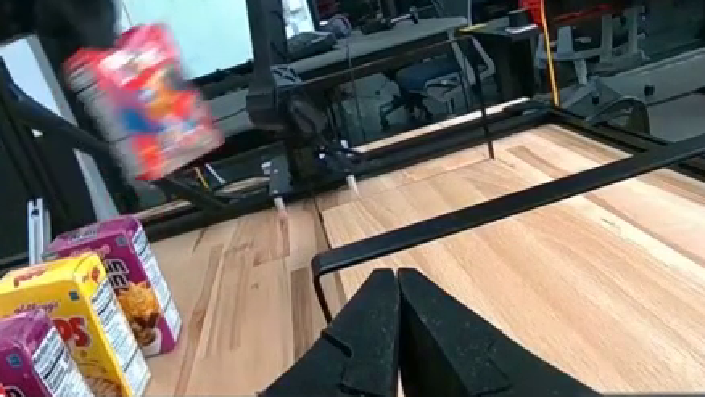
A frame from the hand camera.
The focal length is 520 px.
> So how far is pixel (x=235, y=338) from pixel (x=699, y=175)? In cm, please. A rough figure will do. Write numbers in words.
forty-six centimetres
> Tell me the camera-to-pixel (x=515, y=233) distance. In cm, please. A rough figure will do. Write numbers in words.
fifty centimetres
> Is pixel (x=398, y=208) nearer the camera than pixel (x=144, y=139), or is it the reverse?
pixel (x=144, y=139)
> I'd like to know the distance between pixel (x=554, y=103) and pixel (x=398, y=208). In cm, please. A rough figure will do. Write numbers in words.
thirty-three centimetres
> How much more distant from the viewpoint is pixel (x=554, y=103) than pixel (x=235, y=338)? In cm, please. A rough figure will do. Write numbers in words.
thirty-three centimetres
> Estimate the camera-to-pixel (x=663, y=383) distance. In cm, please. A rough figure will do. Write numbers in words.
thirty centimetres
